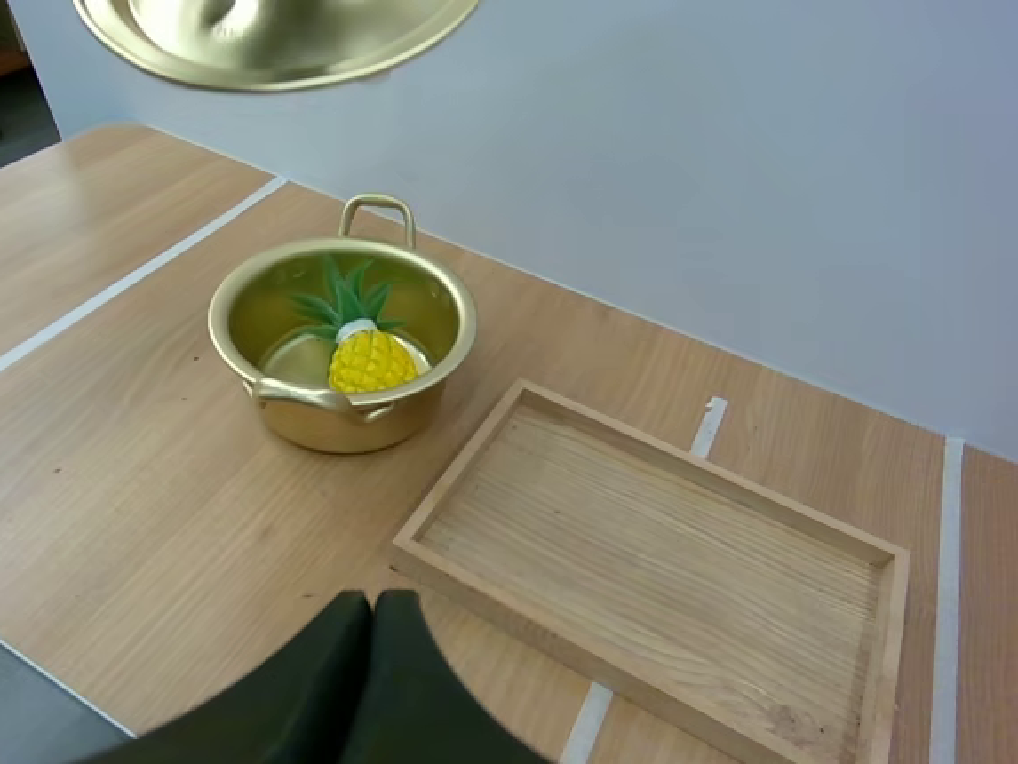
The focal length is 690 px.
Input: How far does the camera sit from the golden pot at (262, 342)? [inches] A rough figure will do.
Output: 19 in.
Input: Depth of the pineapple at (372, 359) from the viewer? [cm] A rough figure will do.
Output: The camera is 43 cm from the pineapple at (372, 359).
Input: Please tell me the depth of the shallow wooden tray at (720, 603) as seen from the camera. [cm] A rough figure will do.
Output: That's 38 cm.
